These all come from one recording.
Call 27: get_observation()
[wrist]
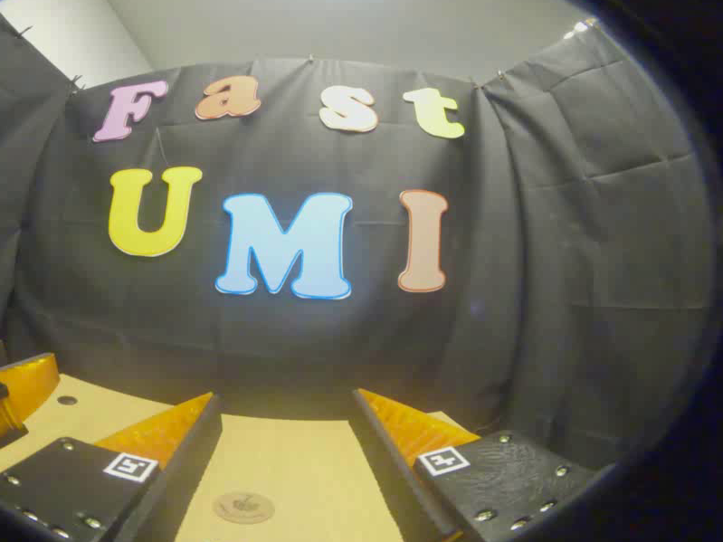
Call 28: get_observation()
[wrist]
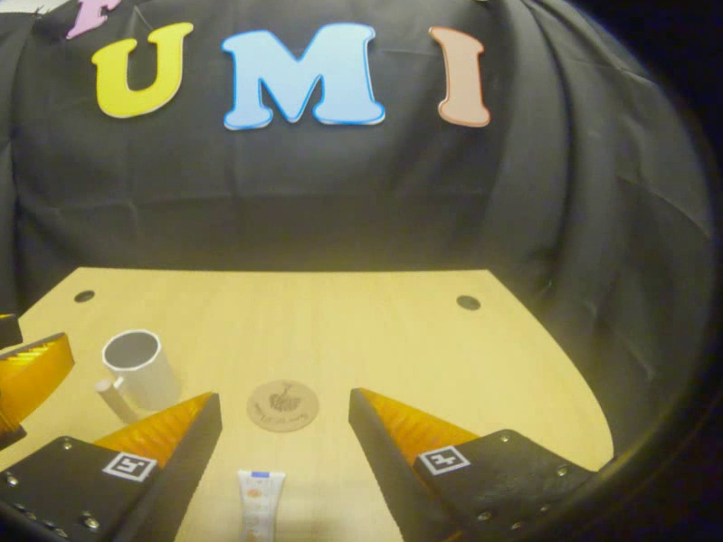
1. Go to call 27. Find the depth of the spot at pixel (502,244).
about 33.4 in
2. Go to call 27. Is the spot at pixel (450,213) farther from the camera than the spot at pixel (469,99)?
no
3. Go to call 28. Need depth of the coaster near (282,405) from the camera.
about 12.9 in
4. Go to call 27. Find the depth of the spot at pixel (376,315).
about 29.6 in
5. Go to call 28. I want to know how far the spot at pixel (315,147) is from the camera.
about 23.0 in
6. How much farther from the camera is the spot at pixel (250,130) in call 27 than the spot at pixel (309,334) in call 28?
11.3 in
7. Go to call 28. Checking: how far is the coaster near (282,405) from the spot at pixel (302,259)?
about 17.6 in
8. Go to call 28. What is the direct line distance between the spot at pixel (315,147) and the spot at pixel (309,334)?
about 17.4 in
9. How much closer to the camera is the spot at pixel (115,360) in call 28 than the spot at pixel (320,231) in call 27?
20.1 in
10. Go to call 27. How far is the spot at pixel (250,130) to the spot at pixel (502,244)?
about 34.9 in
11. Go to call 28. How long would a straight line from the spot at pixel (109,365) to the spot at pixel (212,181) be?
about 21.0 in
